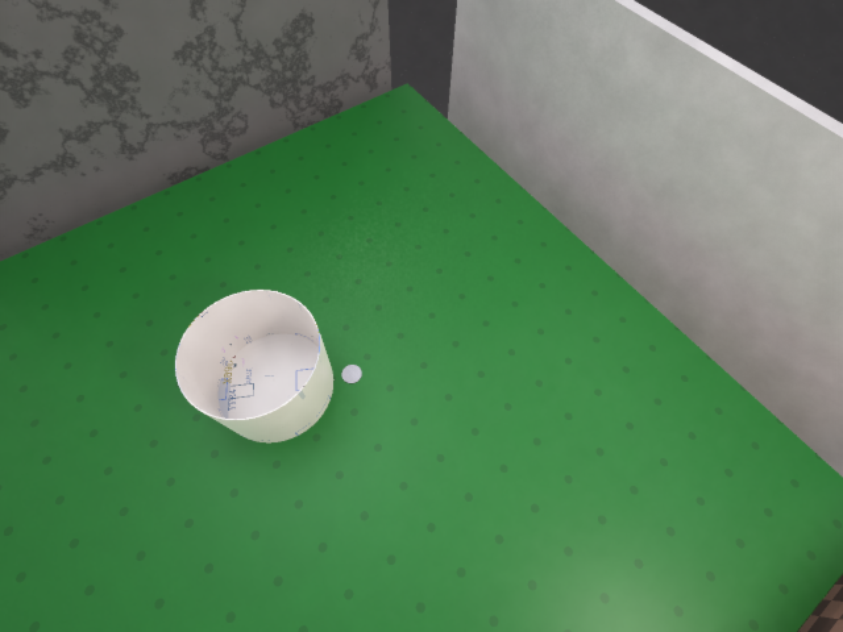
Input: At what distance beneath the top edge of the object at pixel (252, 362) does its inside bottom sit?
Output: 4.0 inches
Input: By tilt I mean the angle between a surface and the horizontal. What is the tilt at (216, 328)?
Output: 88°
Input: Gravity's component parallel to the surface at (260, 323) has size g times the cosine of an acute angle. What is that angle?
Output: 2°
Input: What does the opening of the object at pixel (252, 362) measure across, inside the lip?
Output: 5.6 inches
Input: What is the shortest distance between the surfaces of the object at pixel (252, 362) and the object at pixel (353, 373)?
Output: 0.4 inches
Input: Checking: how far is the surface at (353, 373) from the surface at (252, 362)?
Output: 5.0 inches
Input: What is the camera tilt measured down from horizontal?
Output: 62°
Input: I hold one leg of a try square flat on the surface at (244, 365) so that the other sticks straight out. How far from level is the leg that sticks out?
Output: 90°
